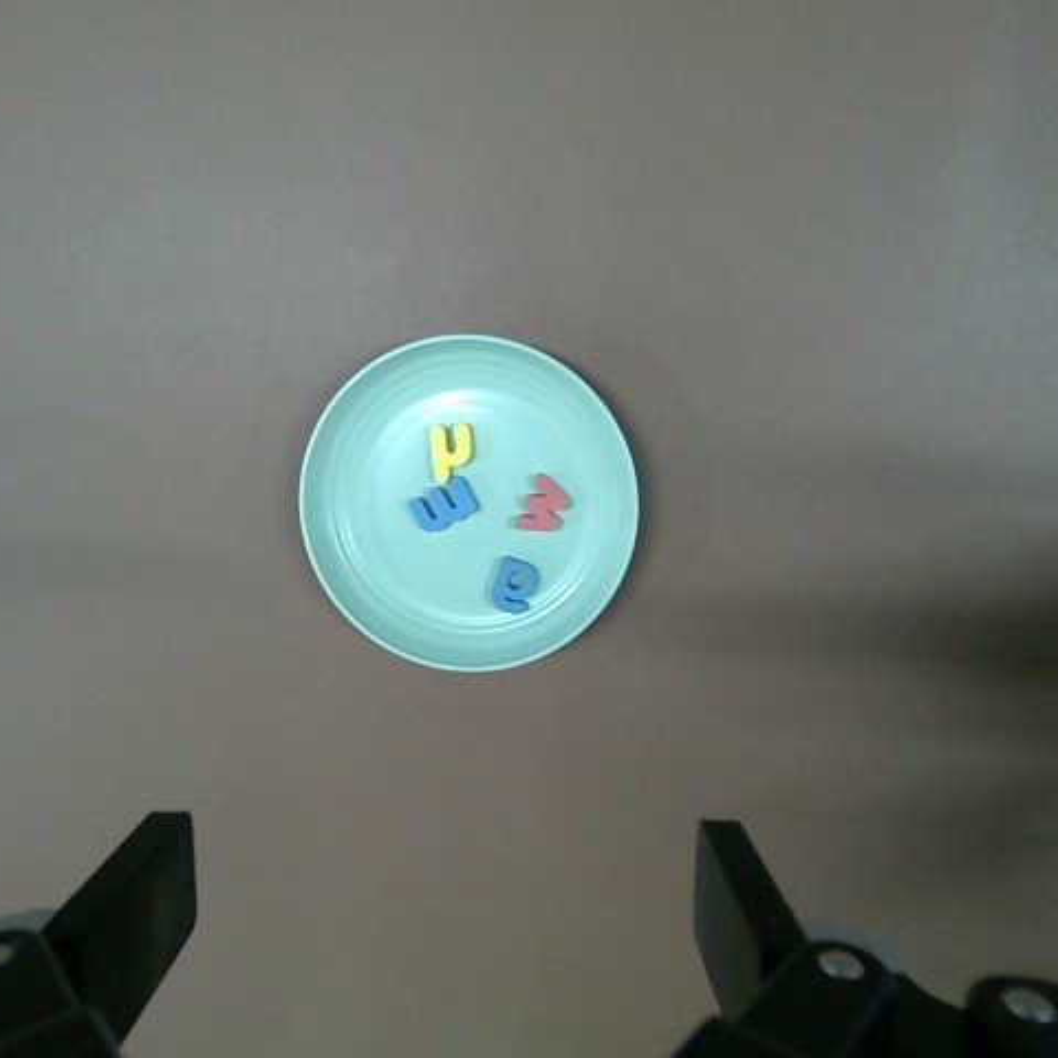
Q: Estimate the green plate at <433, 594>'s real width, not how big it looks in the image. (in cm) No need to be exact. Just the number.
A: 20
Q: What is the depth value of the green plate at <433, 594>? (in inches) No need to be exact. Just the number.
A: 21
